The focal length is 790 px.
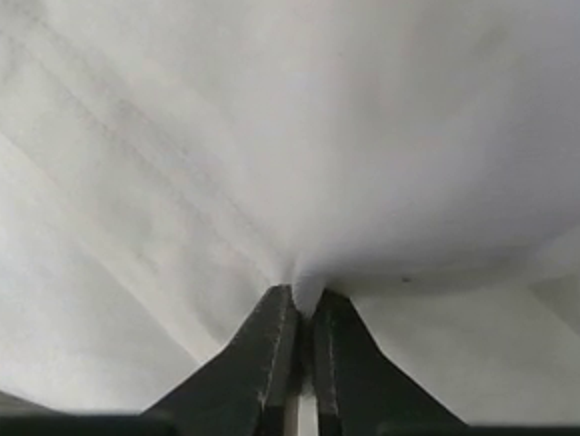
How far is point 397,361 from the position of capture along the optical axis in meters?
0.151

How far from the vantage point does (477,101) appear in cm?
12.6

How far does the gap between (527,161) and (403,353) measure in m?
0.046

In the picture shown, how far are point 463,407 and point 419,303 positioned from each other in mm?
23

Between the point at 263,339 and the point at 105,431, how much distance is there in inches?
3.03

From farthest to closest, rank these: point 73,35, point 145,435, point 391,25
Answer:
point 73,35 → point 391,25 → point 145,435

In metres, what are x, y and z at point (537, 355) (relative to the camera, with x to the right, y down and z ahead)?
(0.046, 0.026, 0.145)

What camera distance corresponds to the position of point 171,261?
15.8 cm

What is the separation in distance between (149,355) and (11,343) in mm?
35

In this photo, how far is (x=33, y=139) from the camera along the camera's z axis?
15.9 cm

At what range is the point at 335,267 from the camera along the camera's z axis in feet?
0.466

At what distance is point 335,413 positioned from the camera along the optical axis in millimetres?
84

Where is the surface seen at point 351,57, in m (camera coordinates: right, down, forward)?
(0.010, -0.027, 0.132)

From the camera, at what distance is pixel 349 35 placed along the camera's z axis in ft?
0.428

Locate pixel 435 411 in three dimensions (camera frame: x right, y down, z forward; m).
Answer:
(0.017, 0.022, 0.089)

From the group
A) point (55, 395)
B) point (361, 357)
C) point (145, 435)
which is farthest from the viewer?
point (55, 395)

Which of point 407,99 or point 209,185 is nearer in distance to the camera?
point 407,99

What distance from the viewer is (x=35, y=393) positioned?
18.7 cm

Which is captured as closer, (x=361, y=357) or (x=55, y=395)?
(x=361, y=357)

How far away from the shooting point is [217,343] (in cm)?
16.2

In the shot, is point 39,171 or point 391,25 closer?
point 391,25

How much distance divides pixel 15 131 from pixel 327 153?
66 mm
